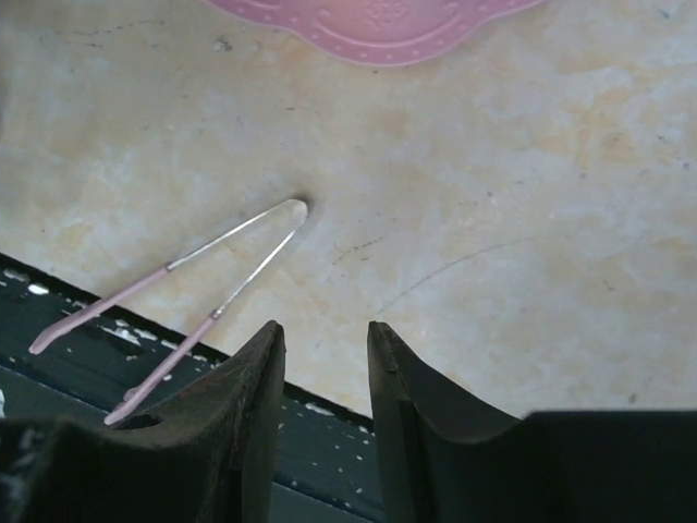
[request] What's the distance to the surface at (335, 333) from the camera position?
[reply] 11.3 inches
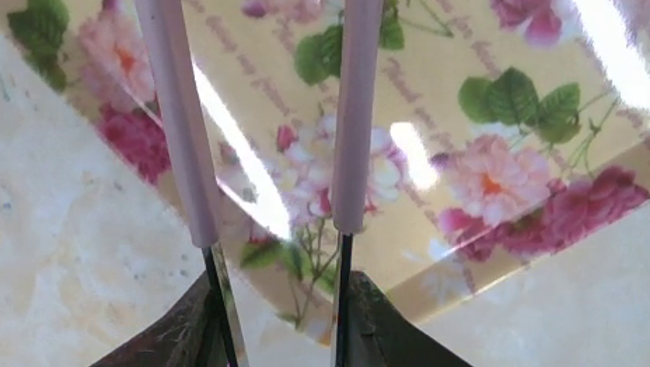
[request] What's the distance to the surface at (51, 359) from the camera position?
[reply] 10.9 inches
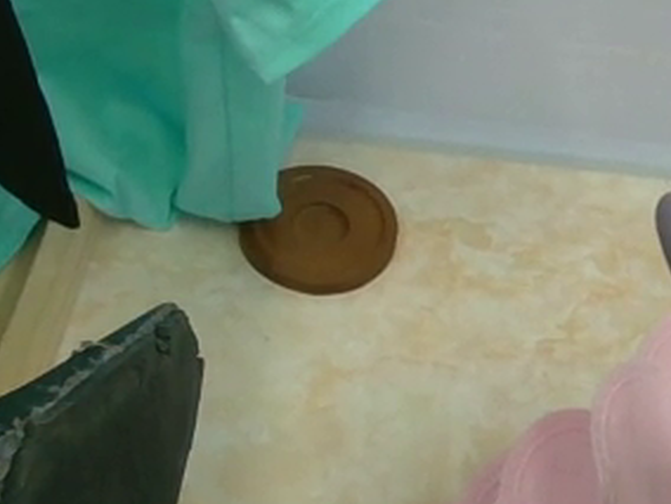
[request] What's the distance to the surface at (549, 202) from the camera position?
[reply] 29.9 inches
